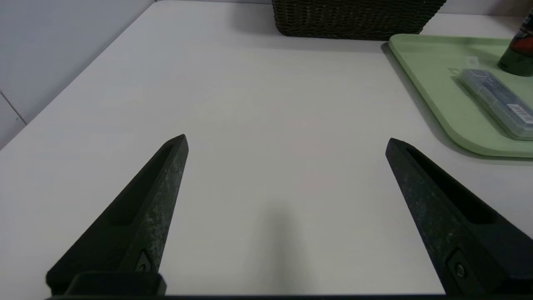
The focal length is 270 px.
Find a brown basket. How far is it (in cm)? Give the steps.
Position in the image: (332, 19)
Edge pixels: (275, 20), (429, 20)
Size in the image = 429 − 275 = 154 px
Real size ≈ 23.6 cm
Depth = focal length × real size / size in the image = 270 × 23.6 / 154 = 41.4 cm
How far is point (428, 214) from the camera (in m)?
0.09
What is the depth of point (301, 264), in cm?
17.8
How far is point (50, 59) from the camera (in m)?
0.31
